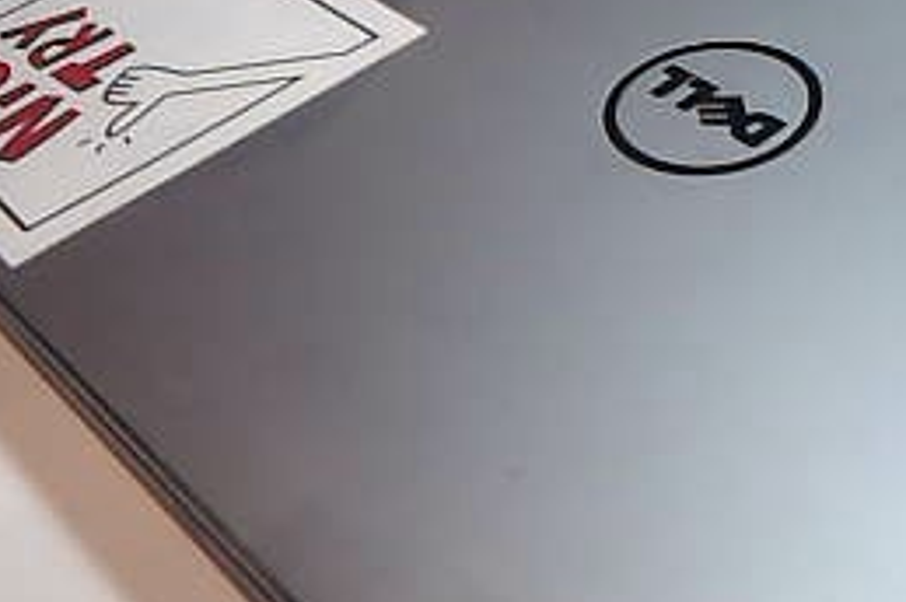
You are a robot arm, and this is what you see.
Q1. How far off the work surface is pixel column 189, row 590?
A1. about 0.0 centimeters

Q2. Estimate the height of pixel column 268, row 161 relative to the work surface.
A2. about 2.2 centimeters

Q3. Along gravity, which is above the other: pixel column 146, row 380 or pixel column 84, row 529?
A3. pixel column 146, row 380

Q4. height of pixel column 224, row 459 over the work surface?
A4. about 2.2 centimeters

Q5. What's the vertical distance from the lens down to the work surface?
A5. about 20.0 centimeters

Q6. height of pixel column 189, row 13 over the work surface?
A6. about 2.1 centimeters

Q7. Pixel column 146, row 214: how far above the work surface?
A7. about 2.1 centimeters

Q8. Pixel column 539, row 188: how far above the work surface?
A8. about 2.3 centimeters

